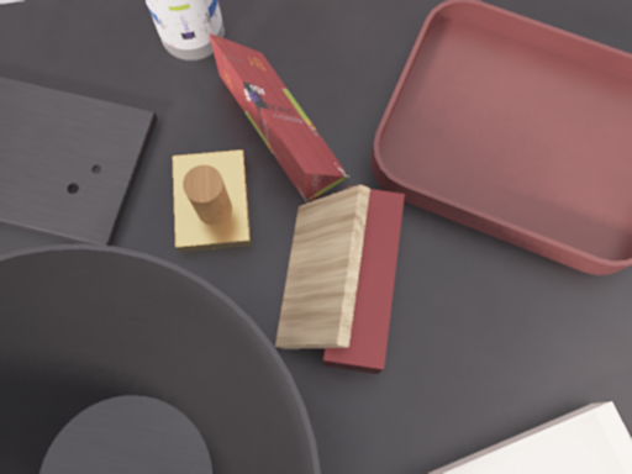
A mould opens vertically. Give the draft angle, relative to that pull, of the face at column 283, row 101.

34°

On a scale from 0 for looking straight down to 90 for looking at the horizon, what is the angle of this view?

17°

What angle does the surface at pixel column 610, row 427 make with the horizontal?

89°

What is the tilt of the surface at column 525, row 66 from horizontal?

0°

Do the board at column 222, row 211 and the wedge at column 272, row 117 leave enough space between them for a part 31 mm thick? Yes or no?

No

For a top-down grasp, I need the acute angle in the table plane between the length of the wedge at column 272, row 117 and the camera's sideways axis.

57°

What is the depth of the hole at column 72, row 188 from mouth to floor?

6 mm

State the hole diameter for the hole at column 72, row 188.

9 mm

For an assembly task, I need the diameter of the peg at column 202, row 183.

26 mm

